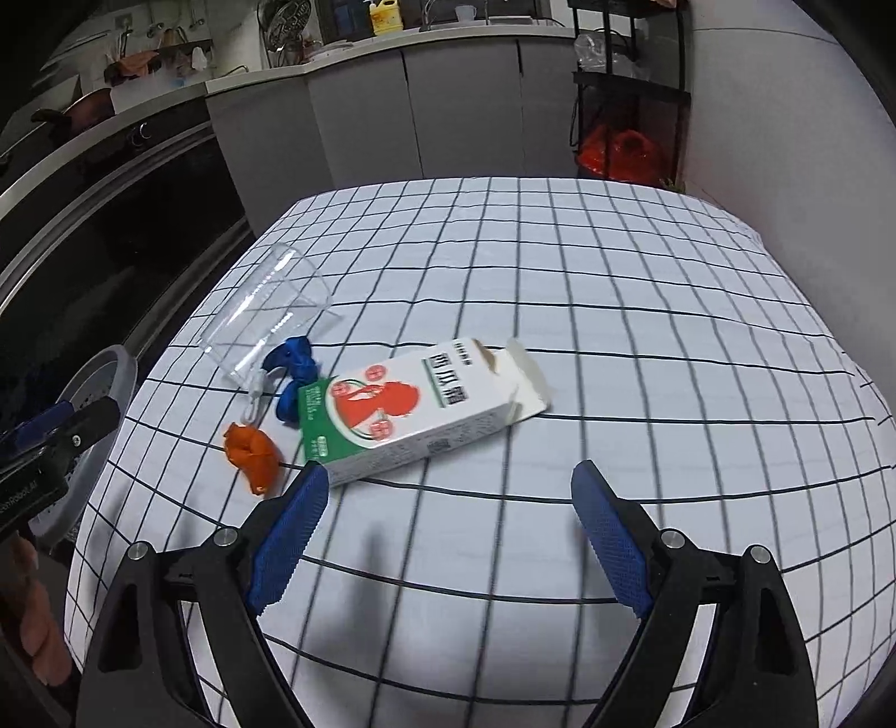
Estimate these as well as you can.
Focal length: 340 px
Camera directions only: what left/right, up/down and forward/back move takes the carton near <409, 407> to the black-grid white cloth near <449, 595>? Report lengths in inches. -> 0.7 to the right, 3.1 down and 1.3 back
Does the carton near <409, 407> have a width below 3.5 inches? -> yes
